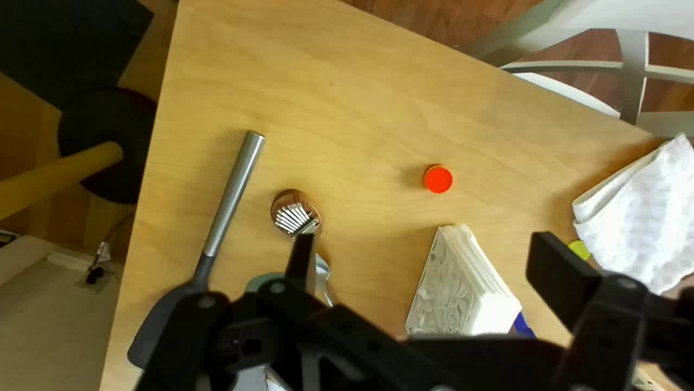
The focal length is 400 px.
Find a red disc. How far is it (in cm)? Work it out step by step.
Position in the image: (438, 179)
Endpoints: (422, 178), (453, 178)
Apparent size = 453 - 422 = 31 px
Real size ≈ 3.7 cm
Distance from the camera = focal length · real size / apparent size = 400 · 3.7 / 31 = 47.7 cm
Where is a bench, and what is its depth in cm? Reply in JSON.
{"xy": [352, 109], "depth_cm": 45.8}
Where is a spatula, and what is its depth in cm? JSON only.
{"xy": [203, 269], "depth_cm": 49.5}
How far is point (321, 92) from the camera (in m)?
0.451
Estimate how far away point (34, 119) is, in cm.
133.9
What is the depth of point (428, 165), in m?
0.482
